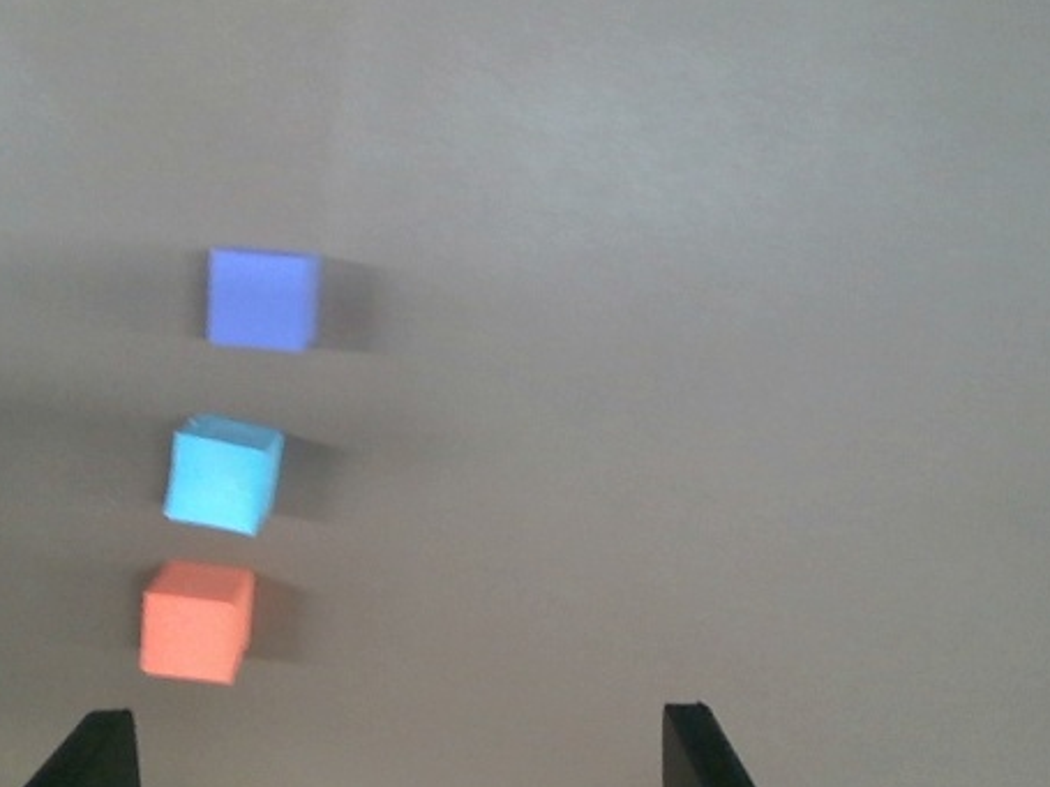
[request] To get the orange block located at column 195, row 605 out of the picture by the longest sideways route, do I slide it right or left?
[reply] right
[request] Pushing the blue block located at column 227, row 460 from its left side in the image, would it travel toward the middle or the edge of the photo?
[reply] the middle
[request] Suppose the arm on whichever side of the frame is closer handles the blue block located at column 227, row 460. Is that the right-side arm?
[reply] no
[request] A curtain is raised over the photo from its bottom edge. Which of the blue block located at column 227, row 460 or the orange block located at column 195, row 605 gets covered first?
[reply] the orange block
